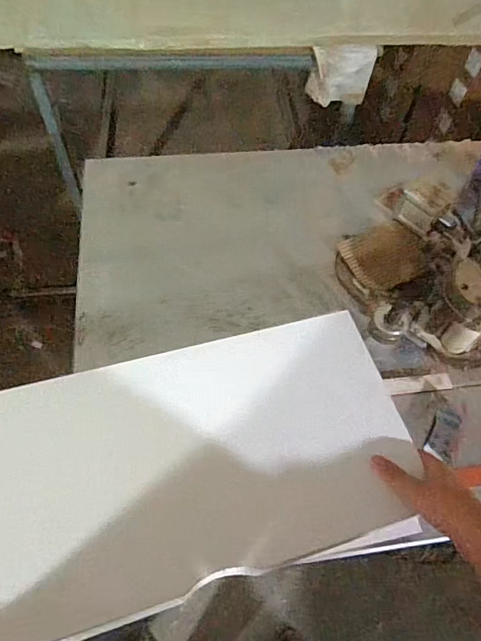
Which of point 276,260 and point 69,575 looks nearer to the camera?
point 69,575

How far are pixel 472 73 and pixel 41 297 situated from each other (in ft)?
6.205

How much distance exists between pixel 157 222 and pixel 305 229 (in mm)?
301

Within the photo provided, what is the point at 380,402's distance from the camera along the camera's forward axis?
628mm

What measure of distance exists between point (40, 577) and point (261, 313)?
1.624ft

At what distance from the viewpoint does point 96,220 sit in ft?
2.895

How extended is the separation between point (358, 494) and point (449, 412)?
0.240m

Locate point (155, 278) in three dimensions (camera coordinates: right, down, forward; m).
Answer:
(-0.159, -0.079, 0.837)

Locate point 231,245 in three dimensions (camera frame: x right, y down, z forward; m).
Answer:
(-0.018, -0.149, 0.896)

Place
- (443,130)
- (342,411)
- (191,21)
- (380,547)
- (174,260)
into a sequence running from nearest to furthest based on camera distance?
1. (380,547)
2. (342,411)
3. (174,260)
4. (191,21)
5. (443,130)

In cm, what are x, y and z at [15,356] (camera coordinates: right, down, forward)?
(-81.8, 13.1, 163.3)

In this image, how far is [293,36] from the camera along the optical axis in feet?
3.463

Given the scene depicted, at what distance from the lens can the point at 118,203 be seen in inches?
36.23

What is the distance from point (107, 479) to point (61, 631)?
0.537ft

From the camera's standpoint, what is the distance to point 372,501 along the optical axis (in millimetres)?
563

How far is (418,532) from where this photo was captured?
522 millimetres

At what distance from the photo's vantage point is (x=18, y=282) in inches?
64.41

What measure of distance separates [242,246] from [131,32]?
55.8cm

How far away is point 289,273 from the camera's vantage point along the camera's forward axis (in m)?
0.852

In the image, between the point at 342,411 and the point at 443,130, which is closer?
the point at 342,411

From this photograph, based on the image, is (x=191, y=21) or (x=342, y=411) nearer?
(x=342, y=411)

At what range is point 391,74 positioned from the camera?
212.7cm

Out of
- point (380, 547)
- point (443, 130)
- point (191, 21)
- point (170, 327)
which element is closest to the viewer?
point (380, 547)
